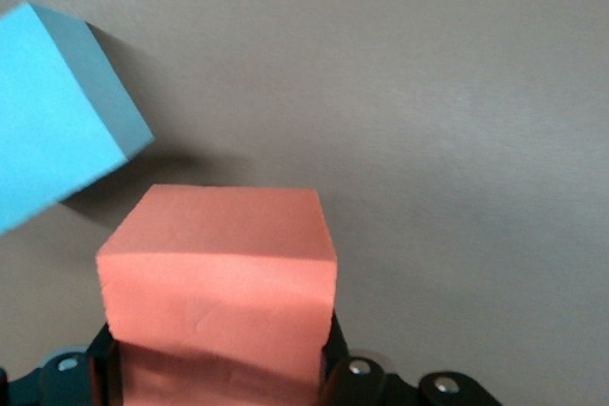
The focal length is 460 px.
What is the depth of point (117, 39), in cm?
20.7
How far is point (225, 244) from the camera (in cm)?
12.1
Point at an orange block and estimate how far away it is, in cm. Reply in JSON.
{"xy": [218, 276], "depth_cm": 11.7}
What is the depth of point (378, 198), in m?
0.23
